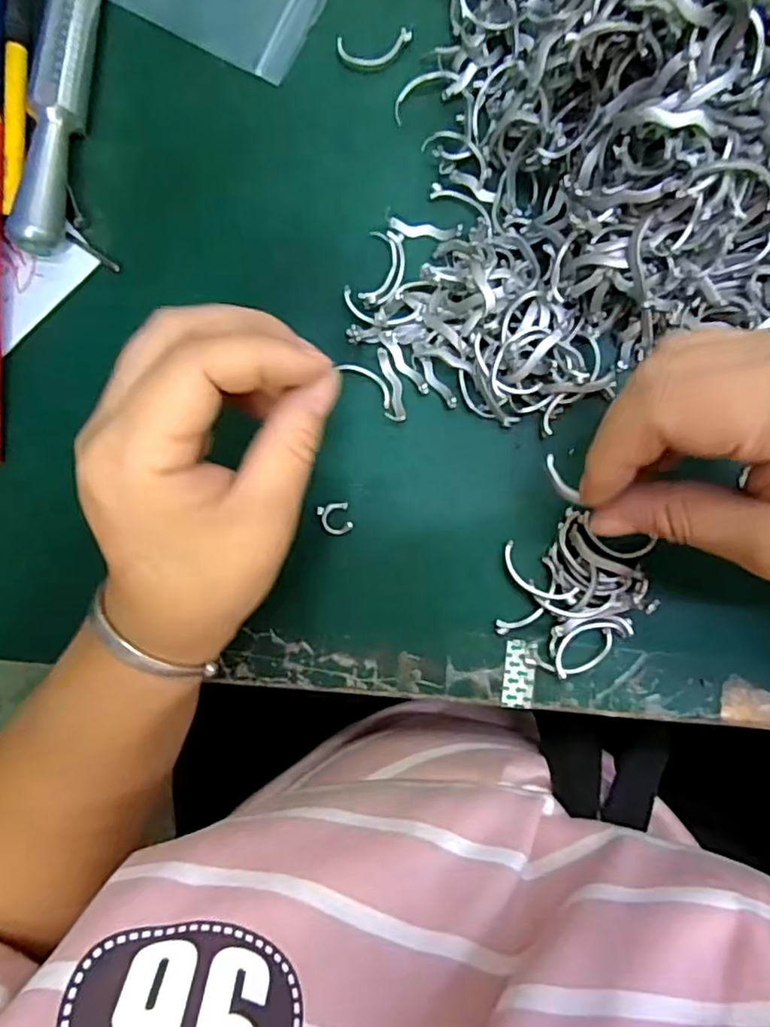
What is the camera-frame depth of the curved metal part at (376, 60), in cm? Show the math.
Edges: (335, 50), (412, 40)
Physical size across the line of sight ≈ 3.4 cm
Apparent size = √((412 - 335)² + (50 - 40)²) = 78 px
Focal length ≈ 600 px
Distance = focal length · physical size / apparent size = 600 · 3.4 / 78 = 26.2 cm
